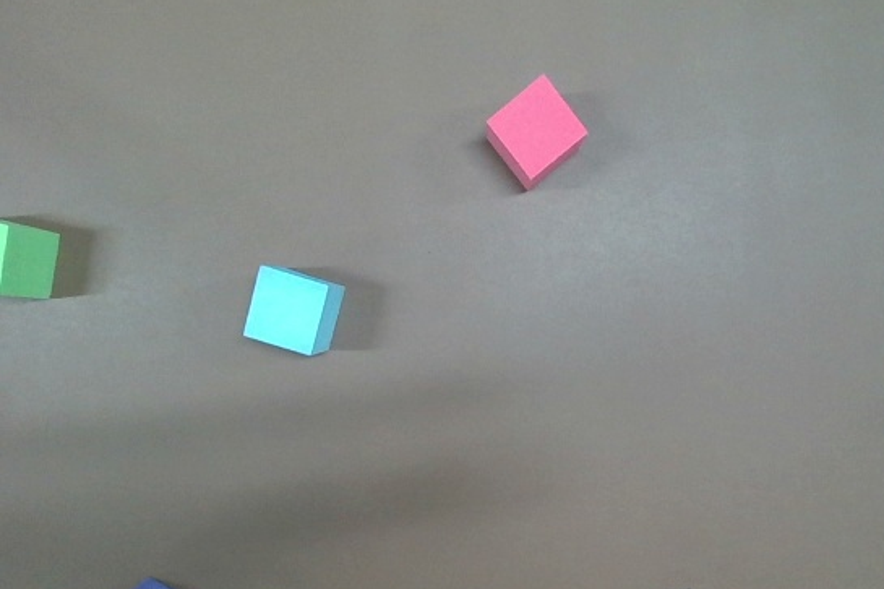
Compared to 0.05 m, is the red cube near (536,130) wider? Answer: yes
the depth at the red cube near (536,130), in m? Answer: 0.504 m from the camera.
